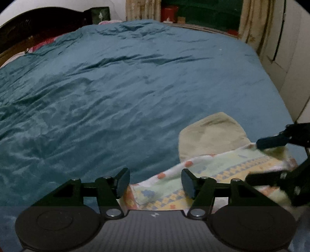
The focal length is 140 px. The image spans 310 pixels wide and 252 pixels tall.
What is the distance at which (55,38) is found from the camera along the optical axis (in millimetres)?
972

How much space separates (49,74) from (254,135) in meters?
0.742

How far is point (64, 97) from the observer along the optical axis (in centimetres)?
33.8

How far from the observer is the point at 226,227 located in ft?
0.147

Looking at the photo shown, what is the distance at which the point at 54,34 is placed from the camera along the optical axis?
1.038m

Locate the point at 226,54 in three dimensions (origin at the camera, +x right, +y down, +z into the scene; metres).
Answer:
(0.373, -0.436, 0.606)

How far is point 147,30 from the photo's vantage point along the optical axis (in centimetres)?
86.6

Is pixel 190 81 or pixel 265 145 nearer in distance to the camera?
pixel 265 145

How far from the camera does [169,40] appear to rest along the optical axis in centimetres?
74.2

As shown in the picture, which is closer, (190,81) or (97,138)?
(97,138)

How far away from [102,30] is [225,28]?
7.150 feet

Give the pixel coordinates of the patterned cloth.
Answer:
(223, 164)

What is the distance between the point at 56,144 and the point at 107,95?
167 mm

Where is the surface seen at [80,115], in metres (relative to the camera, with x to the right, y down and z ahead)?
(-0.167, -0.047, 0.286)

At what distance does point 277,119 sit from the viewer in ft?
0.882

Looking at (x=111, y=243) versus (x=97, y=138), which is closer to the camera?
(x=111, y=243)

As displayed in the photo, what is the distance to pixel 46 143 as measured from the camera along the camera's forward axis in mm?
237

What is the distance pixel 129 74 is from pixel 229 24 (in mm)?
2675
